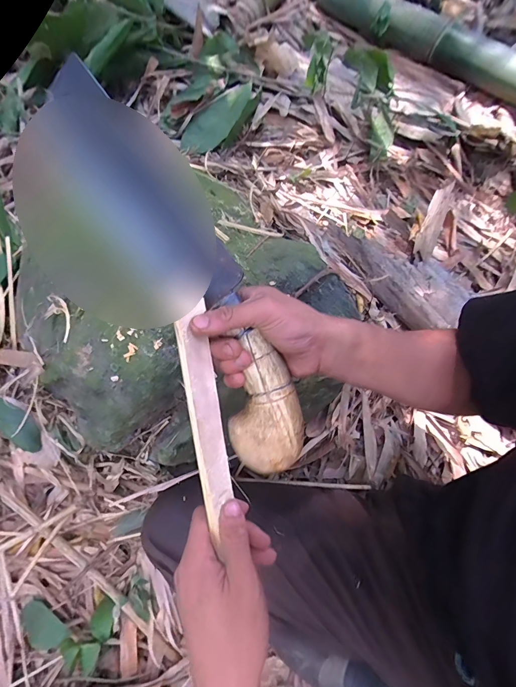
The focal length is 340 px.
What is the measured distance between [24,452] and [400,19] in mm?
1270

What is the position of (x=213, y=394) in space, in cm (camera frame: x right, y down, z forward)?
(-3.8, 4.3, 28.9)

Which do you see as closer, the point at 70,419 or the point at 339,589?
the point at 339,589

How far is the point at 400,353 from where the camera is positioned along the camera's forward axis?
1.086 ft

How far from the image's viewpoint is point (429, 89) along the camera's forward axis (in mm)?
782

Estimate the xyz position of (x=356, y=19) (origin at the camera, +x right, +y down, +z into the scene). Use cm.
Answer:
(29.3, -96.6, 101.0)

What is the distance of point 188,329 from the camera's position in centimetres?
26.9

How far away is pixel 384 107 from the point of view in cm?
75.1

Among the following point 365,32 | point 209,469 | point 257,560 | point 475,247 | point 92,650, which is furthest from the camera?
point 365,32

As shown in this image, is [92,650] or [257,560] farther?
[92,650]

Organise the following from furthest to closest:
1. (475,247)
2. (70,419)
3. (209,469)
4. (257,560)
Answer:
(475,247), (70,419), (257,560), (209,469)

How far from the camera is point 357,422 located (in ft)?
1.923

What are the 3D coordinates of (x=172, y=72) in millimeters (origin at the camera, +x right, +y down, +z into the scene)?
(-186, -591, 738)

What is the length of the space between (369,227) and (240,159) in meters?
0.304

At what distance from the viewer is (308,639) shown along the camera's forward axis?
0.450 meters

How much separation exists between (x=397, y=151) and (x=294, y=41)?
1.482ft

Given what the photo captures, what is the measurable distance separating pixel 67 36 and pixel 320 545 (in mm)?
1118

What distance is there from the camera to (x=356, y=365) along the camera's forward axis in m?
0.323

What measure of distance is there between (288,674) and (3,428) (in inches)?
22.32

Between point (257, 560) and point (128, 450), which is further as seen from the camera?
point (128, 450)

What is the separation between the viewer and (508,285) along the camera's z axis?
667 millimetres

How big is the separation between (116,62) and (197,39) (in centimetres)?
20.1

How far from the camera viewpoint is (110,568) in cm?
62.6
